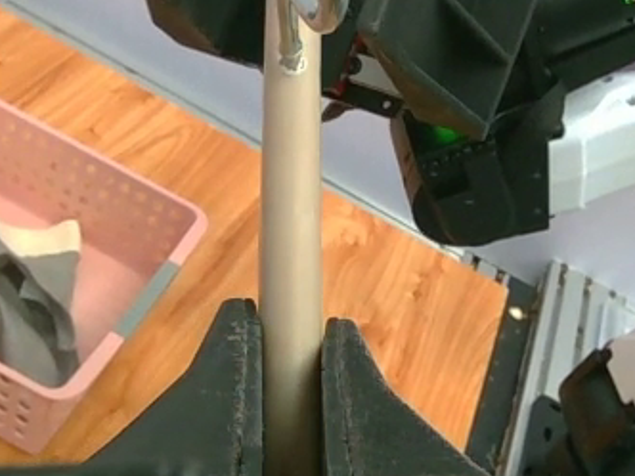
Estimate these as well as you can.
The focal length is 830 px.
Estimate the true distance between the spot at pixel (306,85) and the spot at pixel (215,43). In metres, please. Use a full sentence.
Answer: The straight-line distance between the spot at pixel (306,85) and the spot at pixel (215,43) is 0.108 m.
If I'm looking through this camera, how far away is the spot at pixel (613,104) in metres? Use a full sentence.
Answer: The range from the camera to the spot at pixel (613,104) is 0.365 m.
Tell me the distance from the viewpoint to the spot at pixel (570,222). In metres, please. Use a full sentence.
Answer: The spot at pixel (570,222) is at a depth of 0.883 m.
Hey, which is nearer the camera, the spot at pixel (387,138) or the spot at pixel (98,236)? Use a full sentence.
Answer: Looking at the spot at pixel (387,138) and the spot at pixel (98,236), the camera sits closer to the spot at pixel (98,236).
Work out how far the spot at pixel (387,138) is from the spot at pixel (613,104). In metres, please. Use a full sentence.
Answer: The estimated distance from the spot at pixel (613,104) to the spot at pixel (387,138) is 0.539 m.
